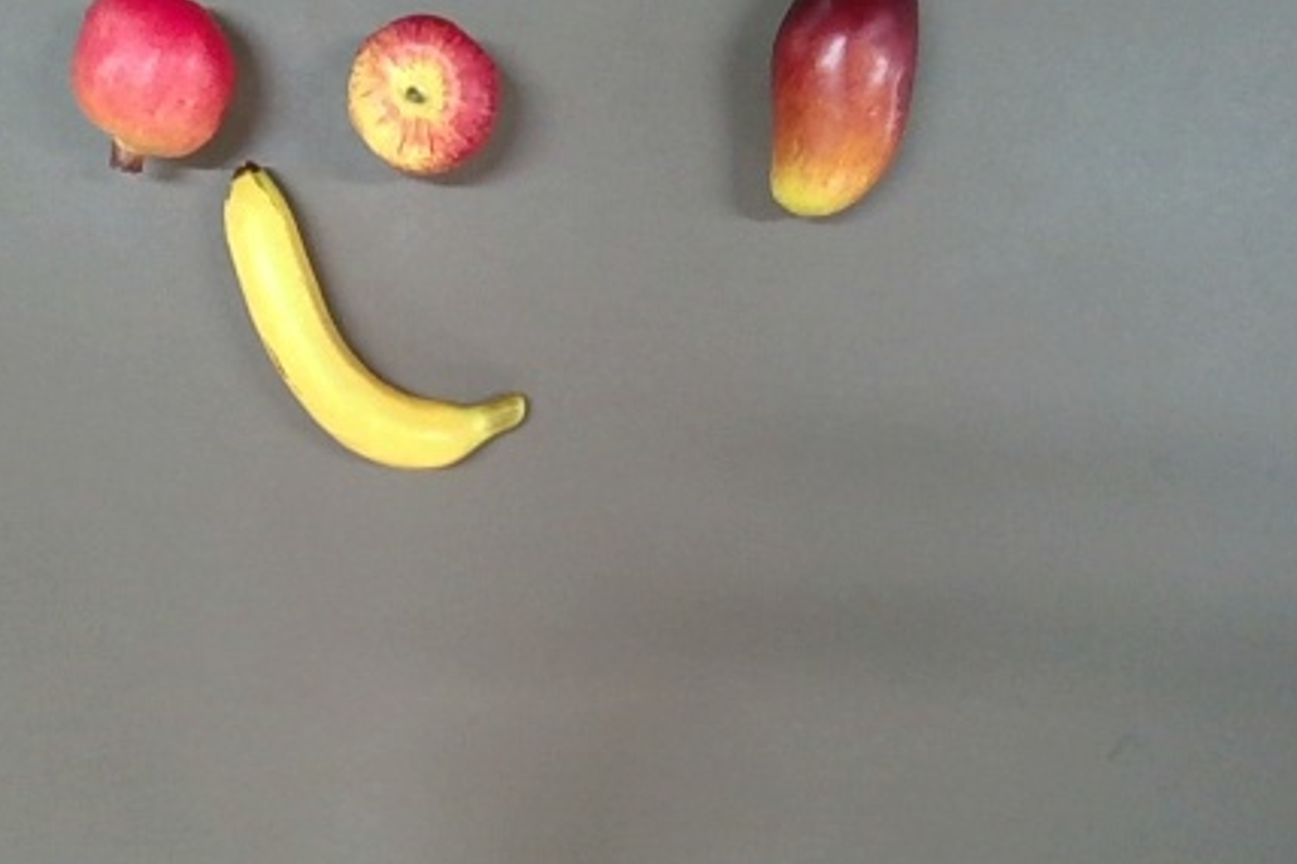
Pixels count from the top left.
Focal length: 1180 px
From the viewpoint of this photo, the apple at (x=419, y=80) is 54.2 cm away.
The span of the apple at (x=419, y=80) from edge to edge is 6.9 cm.
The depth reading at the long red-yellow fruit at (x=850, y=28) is 53.7 cm.
